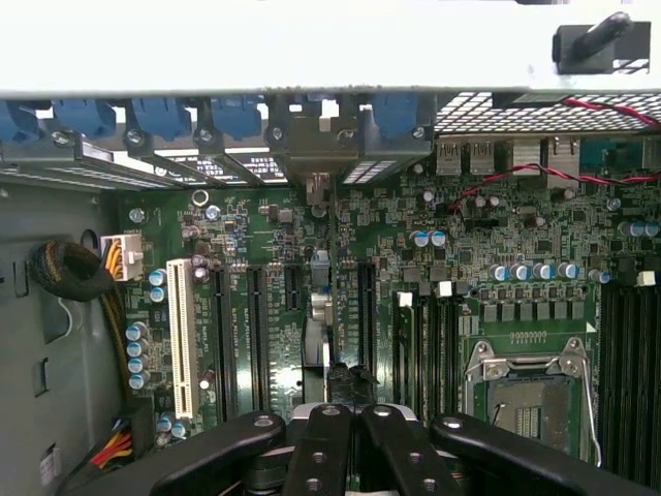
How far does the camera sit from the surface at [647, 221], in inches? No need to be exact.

Around 9 in

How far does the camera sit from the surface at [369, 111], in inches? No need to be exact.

Around 5 in

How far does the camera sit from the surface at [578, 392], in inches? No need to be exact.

Around 9 in

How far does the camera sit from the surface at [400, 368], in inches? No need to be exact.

Around 9 in

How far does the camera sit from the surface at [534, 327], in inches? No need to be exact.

Around 9 in

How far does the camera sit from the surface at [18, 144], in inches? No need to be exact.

Around 4 in

